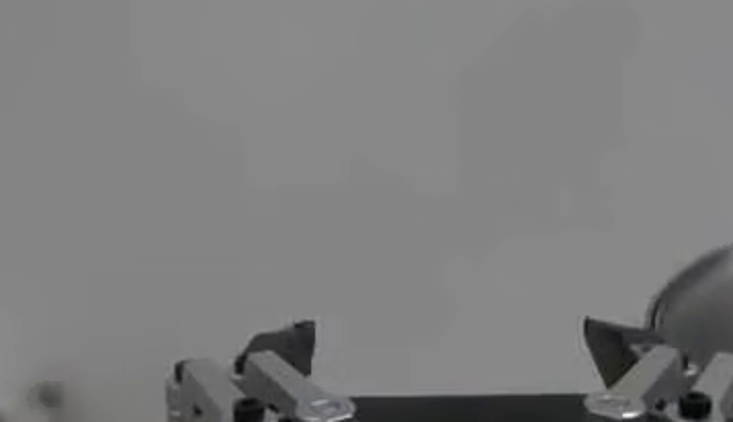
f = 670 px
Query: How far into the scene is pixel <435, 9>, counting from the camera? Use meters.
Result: Estimated at 0.575 m.
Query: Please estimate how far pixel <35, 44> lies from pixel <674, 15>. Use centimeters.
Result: 56.5 cm
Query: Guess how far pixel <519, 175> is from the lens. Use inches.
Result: About 23.1 in.
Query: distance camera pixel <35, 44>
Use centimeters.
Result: Depth: 61.3 cm.
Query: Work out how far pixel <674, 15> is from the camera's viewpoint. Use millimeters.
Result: It's roughly 557 mm from the lens.
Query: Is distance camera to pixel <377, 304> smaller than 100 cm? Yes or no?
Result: yes
